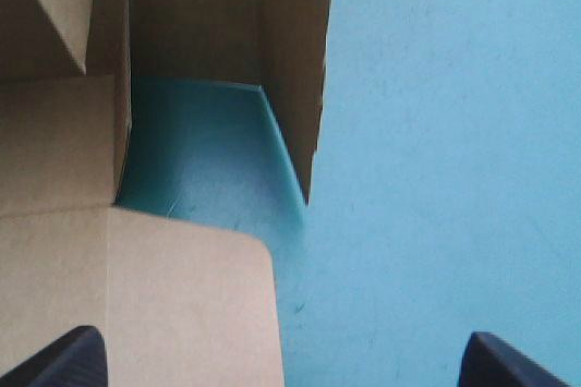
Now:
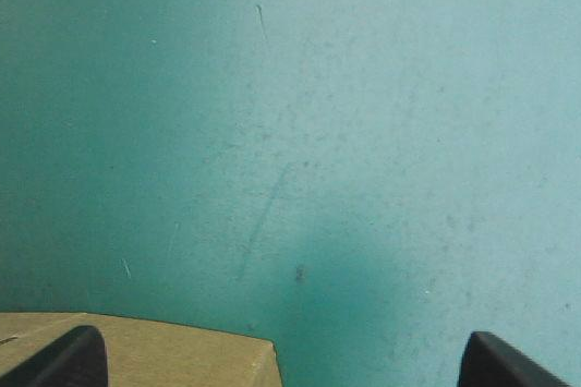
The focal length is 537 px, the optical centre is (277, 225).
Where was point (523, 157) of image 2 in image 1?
out of view
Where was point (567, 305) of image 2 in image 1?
[500, 59]
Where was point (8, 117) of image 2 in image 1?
out of view
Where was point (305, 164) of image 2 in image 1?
out of view
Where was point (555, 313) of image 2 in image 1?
[493, 64]
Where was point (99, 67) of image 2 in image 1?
out of view
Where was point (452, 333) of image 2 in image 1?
[426, 79]
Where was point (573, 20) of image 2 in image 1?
out of view
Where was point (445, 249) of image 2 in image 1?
[413, 30]
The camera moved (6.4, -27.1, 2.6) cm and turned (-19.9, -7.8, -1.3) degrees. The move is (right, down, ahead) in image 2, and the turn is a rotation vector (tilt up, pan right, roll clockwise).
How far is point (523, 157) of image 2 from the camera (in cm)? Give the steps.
In image 1: out of view, so can't triangulate
Depth ≈ 27.4 cm
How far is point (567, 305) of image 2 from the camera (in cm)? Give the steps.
In image 1: (500, 59)
Lens distortion: small
Corrected for the turn = (500, 59) rotated by (19.9, 7.8, 1.3) degrees = (658, -199)
Disparity in y = -199 − 305 = -504 px
Pixels from centre = -199 − 225 = -424 px
Depth = (focal length × move down − pixels from centre × move ahead) ÷ disparity = (537 × (-27.1) − (-424) × 2.6) ÷ (-504) = (-14552.7 − (-1102.4)) ÷ (-504) = -13450.3 ÷ (-504) = 26.7 cm
